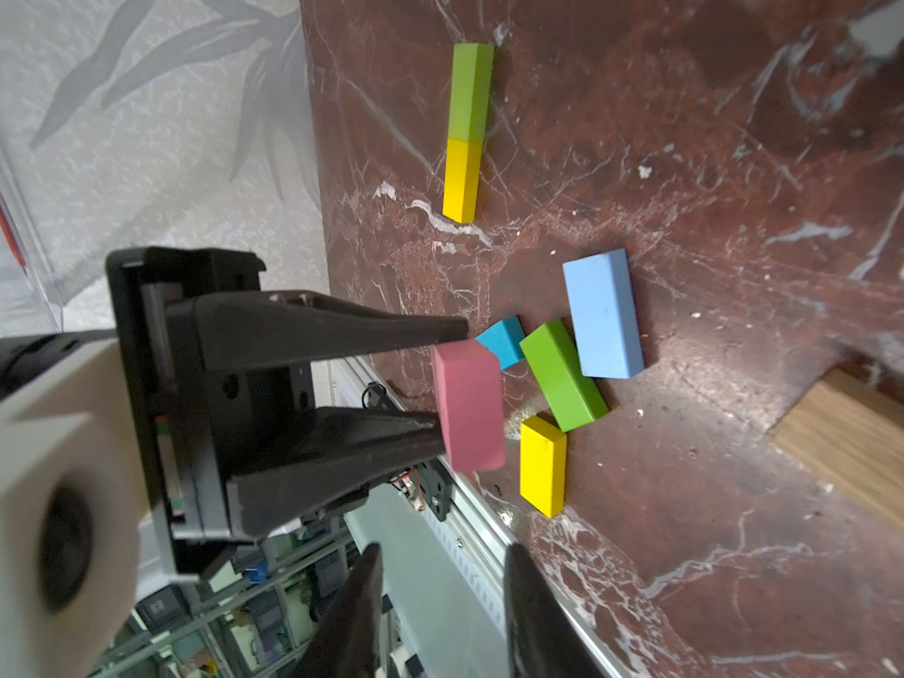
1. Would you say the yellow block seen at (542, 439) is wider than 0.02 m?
Yes.
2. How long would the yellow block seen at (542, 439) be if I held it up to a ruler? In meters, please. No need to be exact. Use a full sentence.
Measured end to end, the yellow block seen at (542, 439) is approximately 0.06 m.
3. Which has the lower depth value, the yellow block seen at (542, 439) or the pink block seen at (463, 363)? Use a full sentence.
In the comparison between the yellow block seen at (542, 439) and the pink block seen at (463, 363), the closer to the camera is the pink block.
